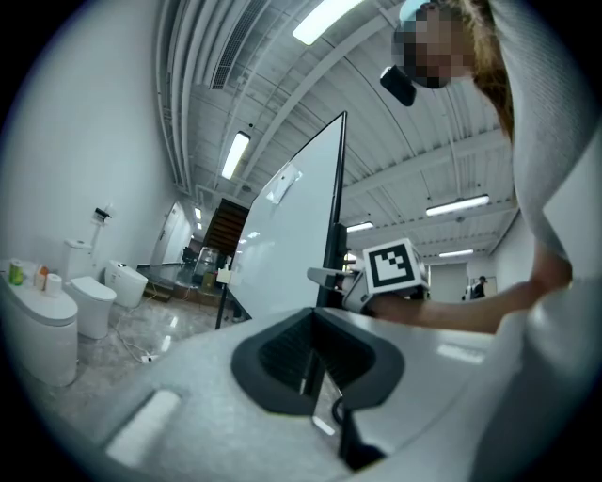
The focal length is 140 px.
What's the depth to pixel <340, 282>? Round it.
Looks like 0.20 metres.
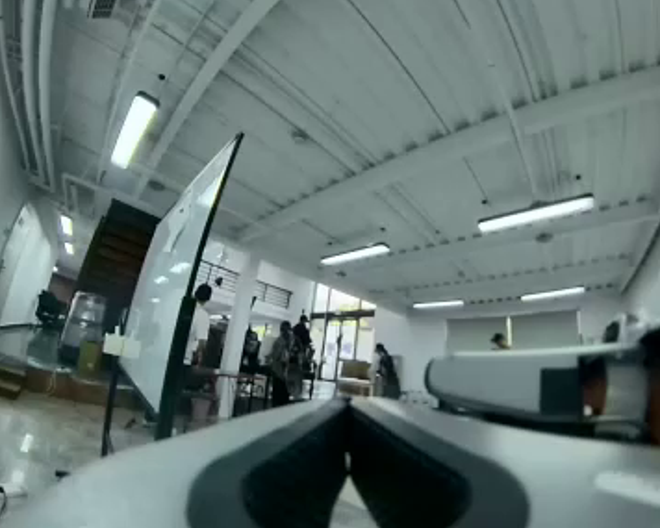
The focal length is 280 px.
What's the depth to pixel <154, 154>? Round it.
Looks like 2.28 metres.
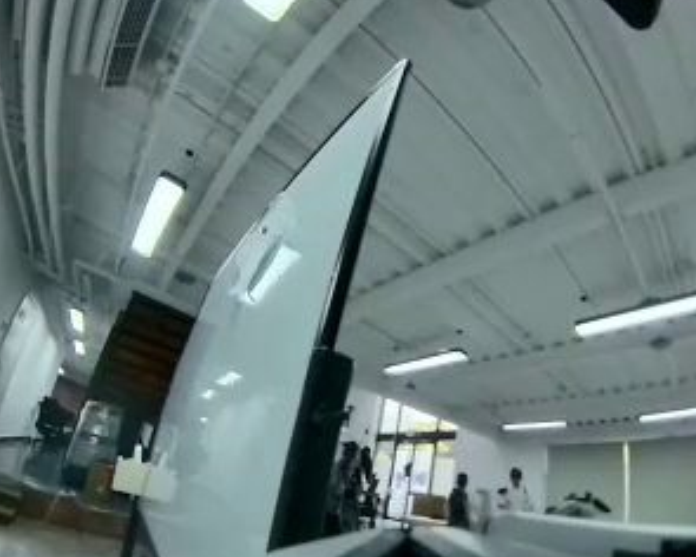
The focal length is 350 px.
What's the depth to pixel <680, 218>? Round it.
Looks like 1.71 metres.
